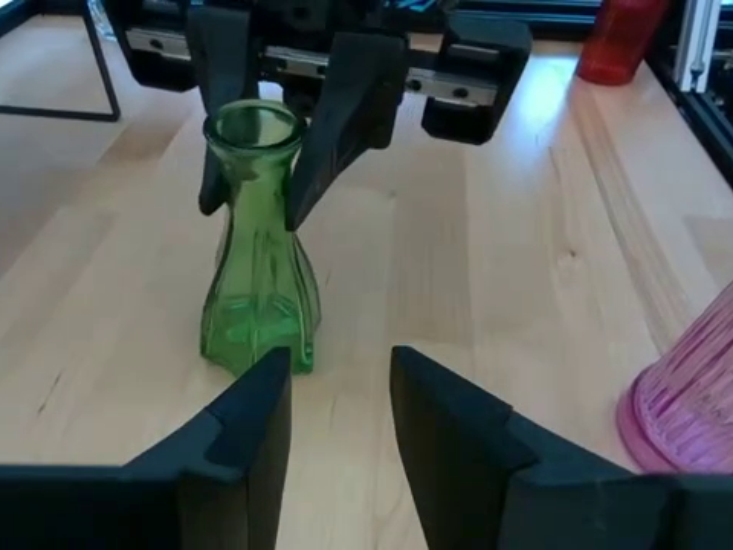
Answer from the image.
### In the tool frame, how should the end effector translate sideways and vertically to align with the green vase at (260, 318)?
left 2.5 centimetres and down 3.7 centimetres

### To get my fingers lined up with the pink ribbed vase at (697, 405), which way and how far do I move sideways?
right 14.2 centimetres

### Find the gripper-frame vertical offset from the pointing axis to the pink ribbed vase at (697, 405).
down 5.2 centimetres

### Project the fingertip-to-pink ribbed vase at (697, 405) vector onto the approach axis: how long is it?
6.2 centimetres

